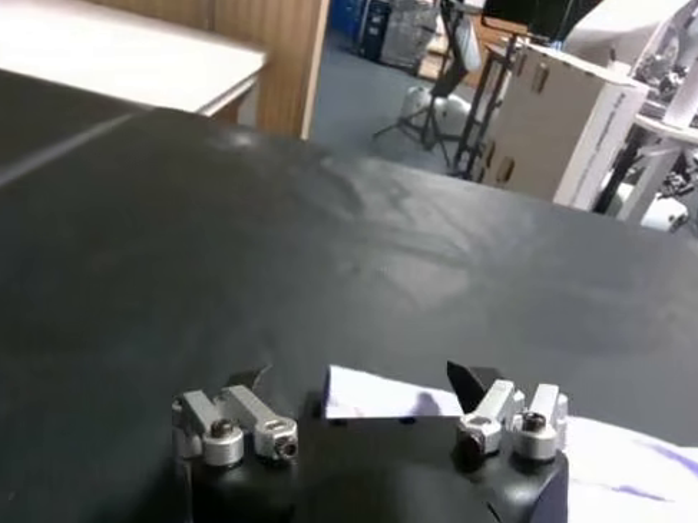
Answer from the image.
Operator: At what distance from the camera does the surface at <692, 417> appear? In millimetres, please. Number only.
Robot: 292
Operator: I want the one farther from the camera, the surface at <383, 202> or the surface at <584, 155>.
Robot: surface at <584, 155>
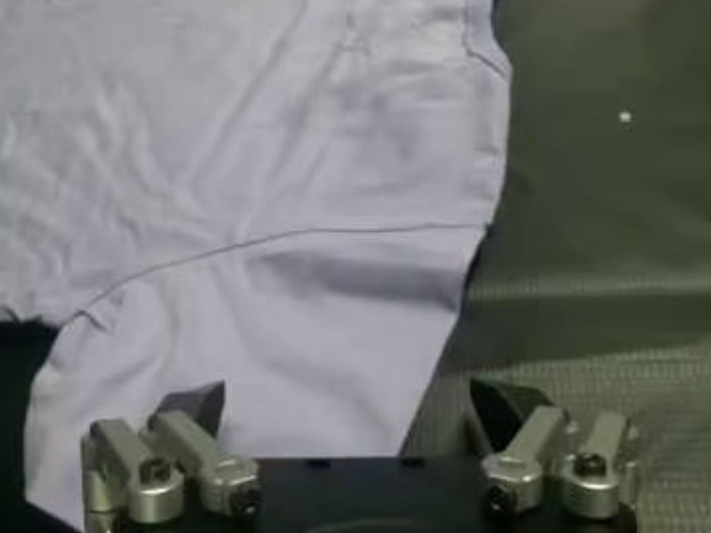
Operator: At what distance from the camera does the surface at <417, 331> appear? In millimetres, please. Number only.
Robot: 261
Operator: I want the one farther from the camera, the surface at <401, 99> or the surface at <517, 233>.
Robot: surface at <401, 99>
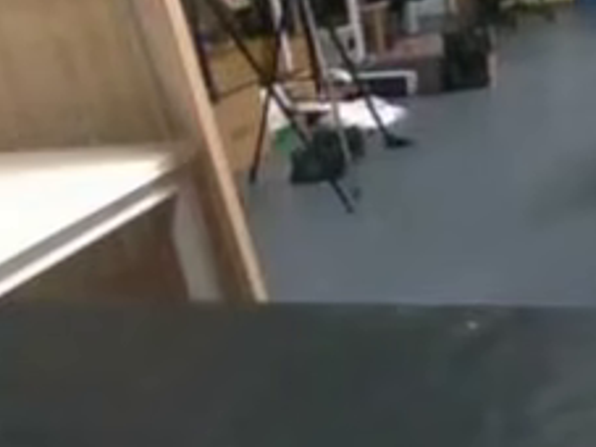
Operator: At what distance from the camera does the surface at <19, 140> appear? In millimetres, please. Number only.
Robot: 1866
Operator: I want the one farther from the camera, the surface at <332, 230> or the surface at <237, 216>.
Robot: surface at <332, 230>
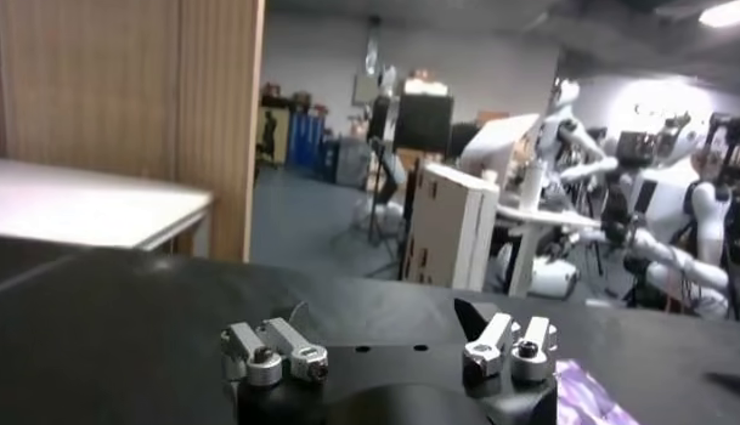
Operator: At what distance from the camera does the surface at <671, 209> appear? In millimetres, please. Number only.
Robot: 1758
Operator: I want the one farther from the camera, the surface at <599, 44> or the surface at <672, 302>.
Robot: surface at <599, 44>
